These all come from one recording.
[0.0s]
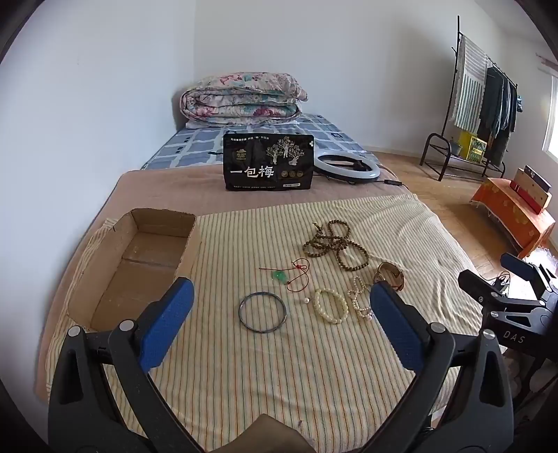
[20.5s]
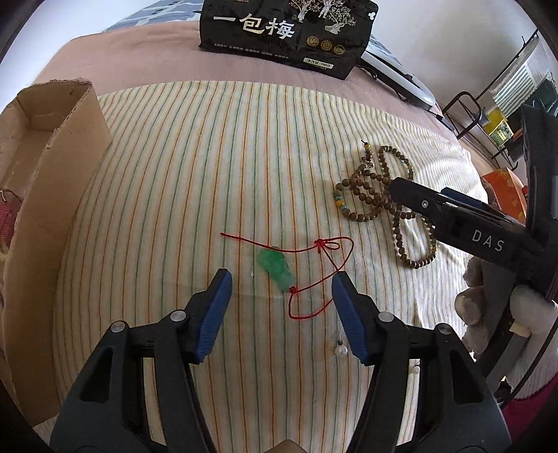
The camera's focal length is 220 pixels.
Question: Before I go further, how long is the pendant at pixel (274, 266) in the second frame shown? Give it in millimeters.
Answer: Around 31 mm long.

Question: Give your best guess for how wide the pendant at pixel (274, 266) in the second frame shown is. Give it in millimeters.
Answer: 15 mm wide.

